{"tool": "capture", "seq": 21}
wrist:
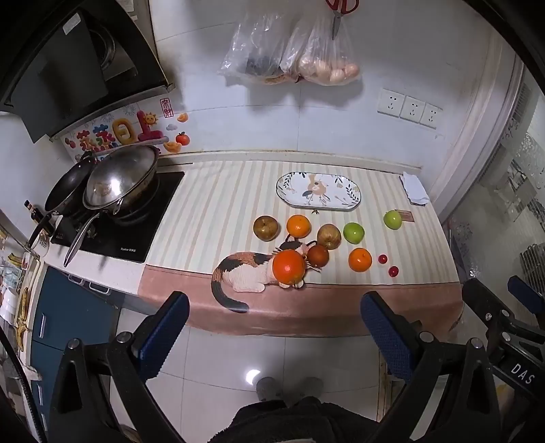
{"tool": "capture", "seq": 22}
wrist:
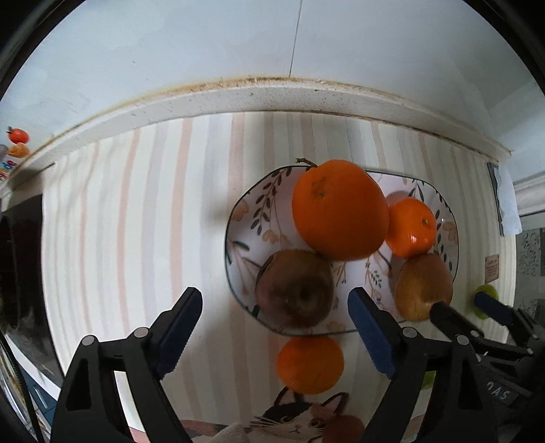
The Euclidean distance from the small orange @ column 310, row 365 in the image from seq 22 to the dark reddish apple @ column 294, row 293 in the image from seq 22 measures 7.3cm.
